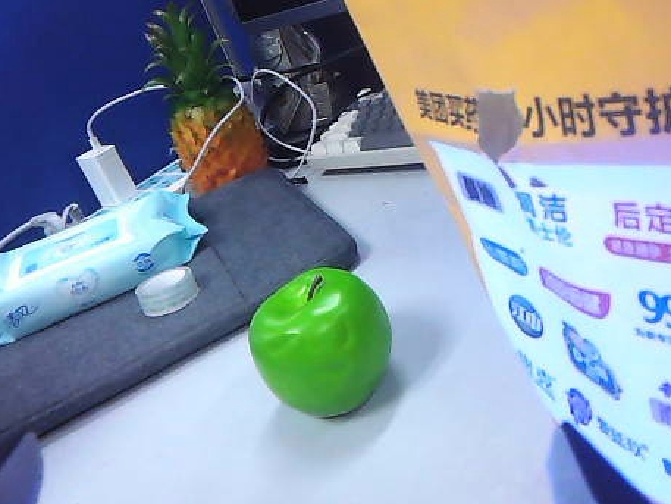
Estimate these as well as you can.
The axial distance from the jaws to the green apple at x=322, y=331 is 20.0cm.
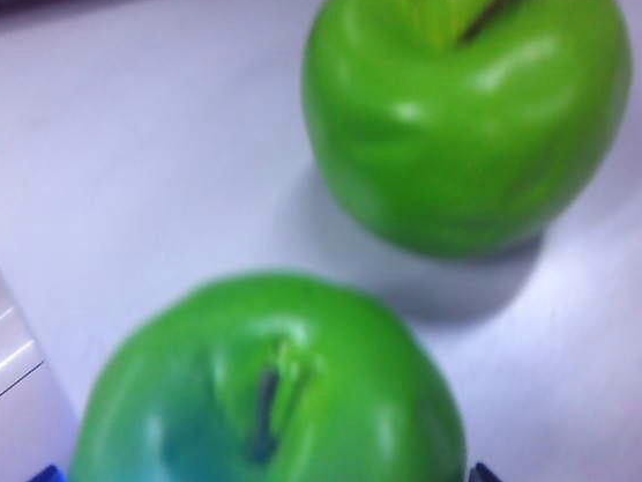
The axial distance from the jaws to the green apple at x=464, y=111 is 4.9cm.
